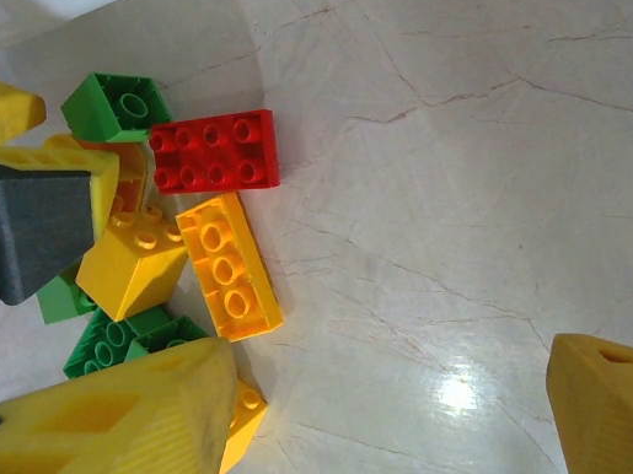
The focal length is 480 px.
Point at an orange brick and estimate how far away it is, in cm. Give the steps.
Location: (230, 269)
Opposite edges: (205, 201), (254, 336)
Size in the image = sqrt((254 - 205)^2 + (336 - 201)^2) = 144 px
Physical size ≈ 6.5 cm
Depth = focal length * physical size / size in the image = 480 * 6.5 / 144 = 21.7 cm
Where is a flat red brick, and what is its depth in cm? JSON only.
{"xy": [214, 150], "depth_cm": 20.3}
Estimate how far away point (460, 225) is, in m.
0.182
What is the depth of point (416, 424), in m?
0.200
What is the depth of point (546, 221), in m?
0.169
